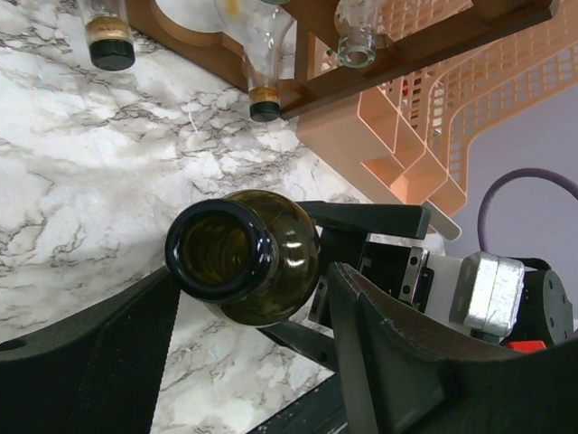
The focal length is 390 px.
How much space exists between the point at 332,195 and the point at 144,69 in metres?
0.282

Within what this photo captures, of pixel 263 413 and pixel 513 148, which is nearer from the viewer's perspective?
pixel 263 413

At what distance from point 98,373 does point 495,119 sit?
2.419 feet

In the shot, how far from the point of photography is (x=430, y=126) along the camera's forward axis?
652mm

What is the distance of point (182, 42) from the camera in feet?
1.117

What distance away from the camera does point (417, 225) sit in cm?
25.2

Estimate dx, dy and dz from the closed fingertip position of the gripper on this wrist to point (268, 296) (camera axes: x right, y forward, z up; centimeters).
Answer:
(0.4, 3.0, -1.6)

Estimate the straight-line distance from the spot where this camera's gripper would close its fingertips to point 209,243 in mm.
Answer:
27

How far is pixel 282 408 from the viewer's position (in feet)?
1.345

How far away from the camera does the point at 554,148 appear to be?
0.697m

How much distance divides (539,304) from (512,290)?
6.6 cm

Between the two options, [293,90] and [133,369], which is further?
[293,90]

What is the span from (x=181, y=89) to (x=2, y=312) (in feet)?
0.757

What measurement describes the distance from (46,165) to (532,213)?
30.23 inches

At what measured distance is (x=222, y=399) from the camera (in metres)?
0.355

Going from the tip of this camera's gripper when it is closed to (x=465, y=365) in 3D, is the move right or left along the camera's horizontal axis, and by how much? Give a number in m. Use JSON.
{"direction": "right", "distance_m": 0.035}

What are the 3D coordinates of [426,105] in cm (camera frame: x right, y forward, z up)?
(19.8, 57.3, 16.1)

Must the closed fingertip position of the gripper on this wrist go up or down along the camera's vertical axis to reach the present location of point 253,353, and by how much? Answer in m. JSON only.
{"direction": "down", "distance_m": 0.116}

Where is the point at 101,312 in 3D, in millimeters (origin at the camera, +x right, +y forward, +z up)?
(-46, 92, -23)

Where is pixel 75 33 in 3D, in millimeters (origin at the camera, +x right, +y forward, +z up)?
(-163, 291, 140)

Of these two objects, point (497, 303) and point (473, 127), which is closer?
point (497, 303)

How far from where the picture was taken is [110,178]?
30.0 centimetres

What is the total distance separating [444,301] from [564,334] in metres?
0.106

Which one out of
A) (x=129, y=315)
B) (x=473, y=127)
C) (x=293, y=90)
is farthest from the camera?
(x=473, y=127)

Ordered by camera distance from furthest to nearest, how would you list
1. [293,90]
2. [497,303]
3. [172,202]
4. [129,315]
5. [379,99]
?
[379,99] → [293,90] → [172,202] → [497,303] → [129,315]

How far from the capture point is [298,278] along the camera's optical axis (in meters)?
0.185

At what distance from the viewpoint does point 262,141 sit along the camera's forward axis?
0.434 m
